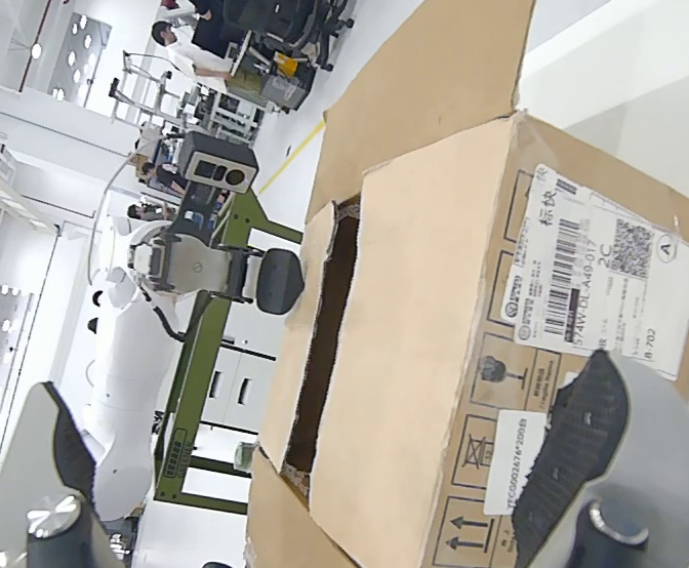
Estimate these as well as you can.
Is pixel <357, 408> at a shallower depth than pixel <497, 350>? Write 1 for yes and 0 for no.
0
What's the straight distance from pixel <329, 53> over to pixel <497, 350>? No need to be exact.
4582 mm.
Determine the distance from pixel <18, 377> to pixel <357, 408>. No need to be exact.
7500 mm.
Who's closer to the camera, pixel <329, 53> or pixel <189, 496>?
Pixel <189, 496>.
